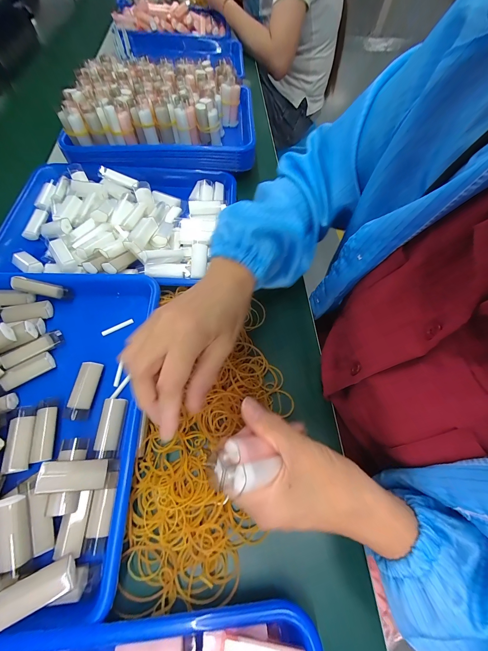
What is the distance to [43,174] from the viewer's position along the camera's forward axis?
0.430m

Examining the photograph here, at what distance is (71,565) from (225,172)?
528mm

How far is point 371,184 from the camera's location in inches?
9.40

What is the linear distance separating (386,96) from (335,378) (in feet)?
0.827

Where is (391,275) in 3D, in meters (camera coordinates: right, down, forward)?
(0.120, -0.041, 0.210)

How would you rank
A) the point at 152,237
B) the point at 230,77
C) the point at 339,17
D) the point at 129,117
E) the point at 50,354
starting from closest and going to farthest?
the point at 50,354, the point at 152,237, the point at 129,117, the point at 230,77, the point at 339,17

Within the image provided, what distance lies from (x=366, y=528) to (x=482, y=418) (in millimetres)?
102

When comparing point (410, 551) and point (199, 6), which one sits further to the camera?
point (199, 6)

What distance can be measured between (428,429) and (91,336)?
0.347 meters

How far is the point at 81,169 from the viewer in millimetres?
418

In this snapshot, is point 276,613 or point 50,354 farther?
point 50,354

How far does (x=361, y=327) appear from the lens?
9.21 inches

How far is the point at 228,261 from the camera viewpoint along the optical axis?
24.8 centimetres

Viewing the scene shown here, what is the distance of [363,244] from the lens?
221 millimetres

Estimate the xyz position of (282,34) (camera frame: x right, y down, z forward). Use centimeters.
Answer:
(9.9, -75.4, 67.3)

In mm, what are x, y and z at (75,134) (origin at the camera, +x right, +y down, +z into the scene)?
(-270, -306, 416)

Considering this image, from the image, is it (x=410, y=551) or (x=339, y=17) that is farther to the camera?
(x=339, y=17)

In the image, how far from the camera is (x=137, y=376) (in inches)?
7.84

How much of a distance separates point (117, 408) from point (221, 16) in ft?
3.668

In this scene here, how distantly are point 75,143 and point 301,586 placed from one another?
0.655 metres

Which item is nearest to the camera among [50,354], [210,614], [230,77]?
[210,614]

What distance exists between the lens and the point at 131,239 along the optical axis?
331mm

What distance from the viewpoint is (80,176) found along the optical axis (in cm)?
41.5
